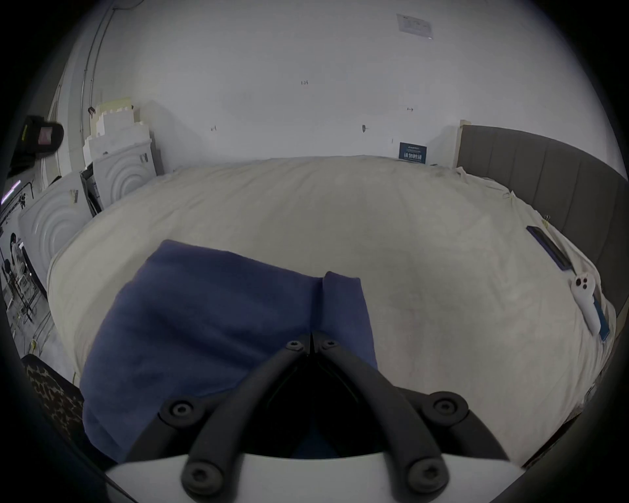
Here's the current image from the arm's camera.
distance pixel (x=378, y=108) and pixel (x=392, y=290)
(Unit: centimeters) 110 cm
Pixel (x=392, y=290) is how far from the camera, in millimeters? 172 mm
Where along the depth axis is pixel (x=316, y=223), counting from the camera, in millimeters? 278 mm
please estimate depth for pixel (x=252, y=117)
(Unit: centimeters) 92 cm
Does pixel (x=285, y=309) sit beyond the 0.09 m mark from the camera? yes
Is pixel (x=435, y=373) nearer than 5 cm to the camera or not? no
